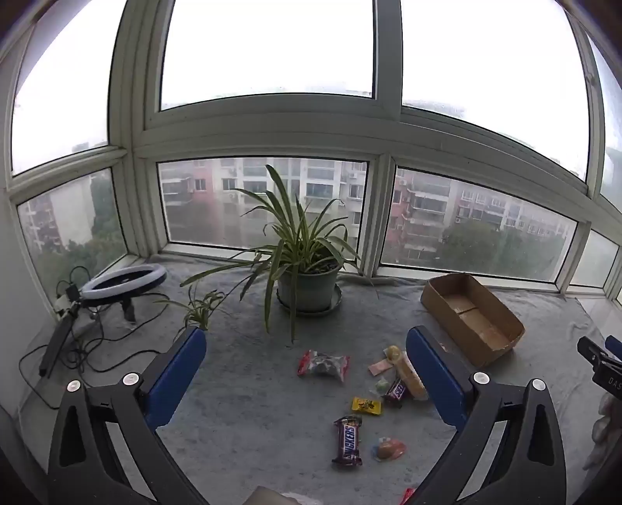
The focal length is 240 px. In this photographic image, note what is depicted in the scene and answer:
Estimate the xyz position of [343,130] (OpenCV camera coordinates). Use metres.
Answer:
(0.079, -0.275, 0.457)

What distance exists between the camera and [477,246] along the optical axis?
0.59m

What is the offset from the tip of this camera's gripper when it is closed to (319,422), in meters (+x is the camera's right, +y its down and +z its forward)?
(0.020, 0.213, 0.170)

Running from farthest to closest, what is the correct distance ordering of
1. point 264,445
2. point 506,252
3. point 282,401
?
point 506,252 → point 282,401 → point 264,445

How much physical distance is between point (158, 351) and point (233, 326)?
0.560ft

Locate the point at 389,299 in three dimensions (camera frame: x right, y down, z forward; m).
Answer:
(0.206, 0.102, 0.567)

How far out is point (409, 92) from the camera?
1.443 ft

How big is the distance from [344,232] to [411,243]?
0.20m

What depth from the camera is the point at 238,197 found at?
0.64m

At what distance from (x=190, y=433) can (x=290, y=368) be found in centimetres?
21.1

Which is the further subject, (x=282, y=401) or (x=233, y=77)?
(x=233, y=77)

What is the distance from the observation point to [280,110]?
1.502ft

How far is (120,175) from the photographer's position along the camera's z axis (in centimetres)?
53.9

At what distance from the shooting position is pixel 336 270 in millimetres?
470

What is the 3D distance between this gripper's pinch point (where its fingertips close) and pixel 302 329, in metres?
0.36

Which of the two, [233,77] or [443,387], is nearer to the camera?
[443,387]

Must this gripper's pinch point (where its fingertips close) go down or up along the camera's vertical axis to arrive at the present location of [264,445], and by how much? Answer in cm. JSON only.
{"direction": "down", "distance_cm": 23.2}

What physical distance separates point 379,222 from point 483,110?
0.45 meters

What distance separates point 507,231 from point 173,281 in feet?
3.30

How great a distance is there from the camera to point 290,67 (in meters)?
0.43

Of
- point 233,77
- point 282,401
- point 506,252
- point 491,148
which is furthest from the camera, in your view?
point 506,252

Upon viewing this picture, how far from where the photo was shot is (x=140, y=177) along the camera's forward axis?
1.910 ft

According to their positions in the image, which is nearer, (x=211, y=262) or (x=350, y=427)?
(x=350, y=427)

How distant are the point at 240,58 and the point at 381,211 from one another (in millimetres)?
527

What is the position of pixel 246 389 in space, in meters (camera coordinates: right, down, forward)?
(-0.099, 0.217, 0.344)

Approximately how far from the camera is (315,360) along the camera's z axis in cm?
38.3

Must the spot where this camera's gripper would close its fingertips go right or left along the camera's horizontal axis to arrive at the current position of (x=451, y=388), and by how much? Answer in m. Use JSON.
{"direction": "right", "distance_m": 0.052}
